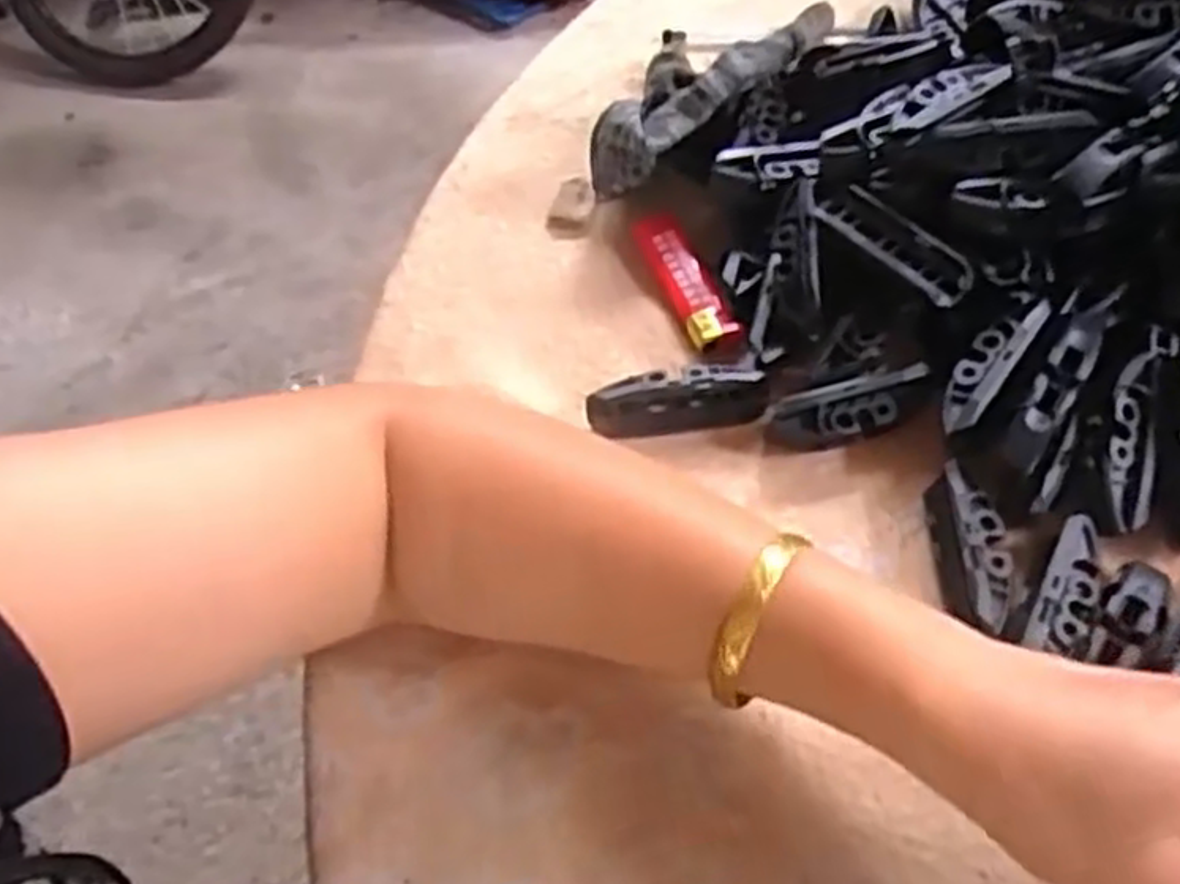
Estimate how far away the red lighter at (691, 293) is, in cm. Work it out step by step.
Opposite edges: (639, 216), (726, 349)
True size ≈ 7.2 cm
Size in pixels = sqrt((726 - 639)^2 + (349 - 216)^2) = 159 px
Focal length ≈ 1050 px
Depth = focal length * true size / size in pixels = 1050 * 7.2 / 159 = 47.5 cm
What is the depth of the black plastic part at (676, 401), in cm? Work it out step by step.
Opposite edges: (585, 414), (766, 389)
True size ≈ 7.4 cm
Size in pixels = sqrt((766 - 585)^2 + (414 - 389)^2) = 183 px
Depth = focal length * true size / size in pixels = 1050 * 7.4 / 183 = 42.5 cm
